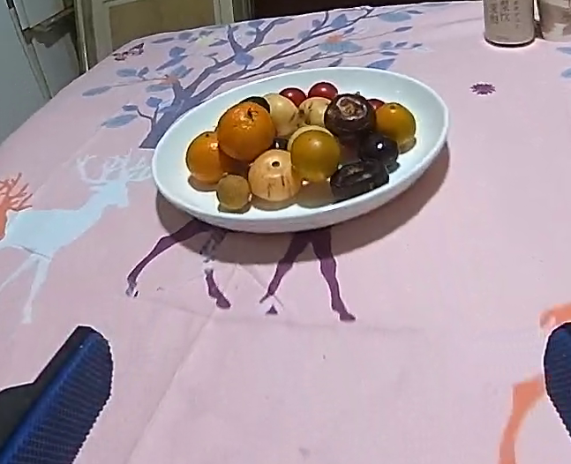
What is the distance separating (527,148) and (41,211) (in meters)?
0.46

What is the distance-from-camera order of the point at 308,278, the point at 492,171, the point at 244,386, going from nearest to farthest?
the point at 244,386, the point at 308,278, the point at 492,171

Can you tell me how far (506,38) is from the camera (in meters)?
0.59

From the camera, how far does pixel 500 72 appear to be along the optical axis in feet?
1.79

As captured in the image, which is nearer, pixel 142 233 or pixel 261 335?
pixel 261 335

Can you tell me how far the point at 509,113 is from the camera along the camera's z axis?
0.48 metres

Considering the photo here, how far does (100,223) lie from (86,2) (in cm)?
148.2

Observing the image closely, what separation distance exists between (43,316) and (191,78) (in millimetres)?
410

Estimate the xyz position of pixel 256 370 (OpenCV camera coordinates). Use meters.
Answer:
(-0.018, 0.082, 0.314)

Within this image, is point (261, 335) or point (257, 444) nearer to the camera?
point (257, 444)

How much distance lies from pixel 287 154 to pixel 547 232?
20.5 centimetres

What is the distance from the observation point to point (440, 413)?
10.42 inches

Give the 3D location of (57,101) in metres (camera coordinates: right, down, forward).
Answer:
(-0.331, -0.180, 0.719)

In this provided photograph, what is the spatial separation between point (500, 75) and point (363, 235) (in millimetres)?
292

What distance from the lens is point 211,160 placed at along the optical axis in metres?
0.44

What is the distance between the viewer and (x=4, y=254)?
454mm

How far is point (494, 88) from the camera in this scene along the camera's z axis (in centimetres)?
52.3

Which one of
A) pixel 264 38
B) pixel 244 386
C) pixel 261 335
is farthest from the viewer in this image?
pixel 264 38

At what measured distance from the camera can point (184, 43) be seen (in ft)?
2.68

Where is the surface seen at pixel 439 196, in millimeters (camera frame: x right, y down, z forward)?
(118, -27, 406)

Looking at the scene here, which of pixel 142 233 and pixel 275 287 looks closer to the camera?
pixel 275 287

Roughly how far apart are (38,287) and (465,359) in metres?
0.33

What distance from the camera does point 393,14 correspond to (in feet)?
2.42
